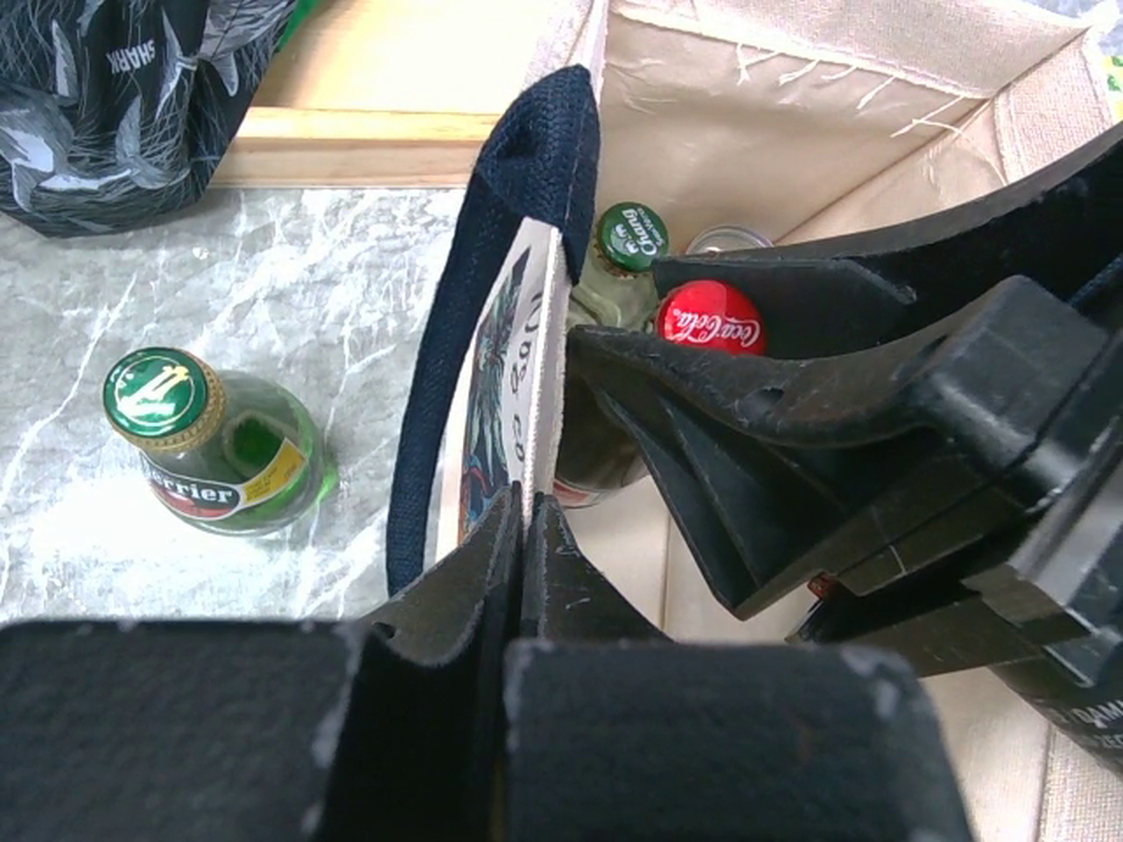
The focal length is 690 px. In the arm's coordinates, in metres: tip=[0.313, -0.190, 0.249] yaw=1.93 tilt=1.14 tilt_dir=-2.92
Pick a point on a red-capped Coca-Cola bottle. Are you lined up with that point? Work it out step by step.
Red-capped Coca-Cola bottle: pixel (704, 314)
Going straight down, the gripper lands at: (426, 554)
Gap right in the picture ≈ 0.036 m
Gap up in the picture ≈ 0.043 m
Picture right, in the arm's axes = (cos(yaw), sin(yaw)) = (cos(1.93), sin(1.93)) = (-0.352, 0.936)
Picture up, in the arm's axes = (-sin(yaw), cos(yaw)) = (-0.936, -0.352)
Move = gap right × picture right + gap up × picture up = 0.036 × (-0.352, 0.936) + 0.043 × (-0.936, -0.352) = (-0.053, 0.019) m
Target = tip + move = (0.313, -0.190) + (-0.053, 0.019) = (0.260, -0.171) m
Distance to move = √((-0.053)² + 0.019²) = 0.056 m
Lined up (within 0.02 m)? 0.056 ≥ 0.02, so no
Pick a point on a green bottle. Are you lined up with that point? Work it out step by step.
Green bottle: pixel (232, 448)
Going straight down, the gripper lands at: (426, 554)
Gap right in the picture ≈ -0.077 m
Gap up in the picture ≈ 0.026 m
Picture right, in the arm's axes = (cos(yaw), sin(yaw)) = (cos(1.93), sin(1.93)) = (-0.352, 0.936)
Picture up, in the arm's axes = (-sin(yaw), cos(yaw)) = (-0.936, -0.352)
Move = gap right × picture right + gap up × picture up = -0.077 × (-0.352, 0.936) + 0.026 × (-0.936, -0.352) = (0.003, -0.081) m
Target = tip + move = (0.313, -0.190) + (0.003, -0.081) = (0.316, -0.271) m
Distance to move = √(0.003² + (-0.081)²) = 0.081 m
Lined up (within 0.02 m)? 0.081 ≥ 0.02, so no
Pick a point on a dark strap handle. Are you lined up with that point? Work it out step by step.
Dark strap handle: pixel (536, 165)
Going straight down, the gripper lands at: (426, 554)
Gap right in the picture ≈ -0.005 m (measured parallel to the ground, though from here the point appears right of the landing spot)
Gap up in the picture ≈ 0.068 m
Picture right, in the arm's axes = (cos(yaw), sin(yaw)) = (cos(1.93), sin(1.93)) = (-0.352, 0.936)
Picture up, in the arm's axes = (-sin(yaw), cos(yaw)) = (-0.936, -0.352)
Move = gap right × picture right + gap up × picture up = -0.005 × (-0.352, 0.936) + 0.068 × (-0.936, -0.352) = (-0.062, -0.029) m
Target = tip + move = (0.313, -0.190) + (-0.062, -0.029) = (0.251, -0.219) m
Distance to move = √((-0.062)² + (-0.029)²) = 0.068 m
Lined up (within 0.02 m)? 0.068 ≥ 0.02, so no
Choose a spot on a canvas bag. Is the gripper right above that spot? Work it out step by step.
Canvas bag: pixel (793, 121)
Going straight down, the gripper lands at: (426, 554)
Gap right in the picture ≈ 0.093 m
Gap up in the picture ≈ 0.135 m
Picture right, in the arm's axes = (cos(yaw), sin(yaw)) = (cos(1.93), sin(1.93)) = (-0.352, 0.936)
Picture up, in the arm's axes = (-sin(yaw), cos(yaw)) = (-0.936, -0.352)
Move = gap right × picture right + gap up × picture up = 0.093 × (-0.352, 0.936) + 0.135 × (-0.936, -0.352) = (-0.159, 0.040) m
Target = tip + move = (0.313, -0.190) + (-0.159, 0.040) = (0.154, -0.150) m
Distance to move = √((-0.159)² + 0.040²) = 0.164 m
Lined up (within 0.02 m)? 0.164 ≥ 0.02, so no
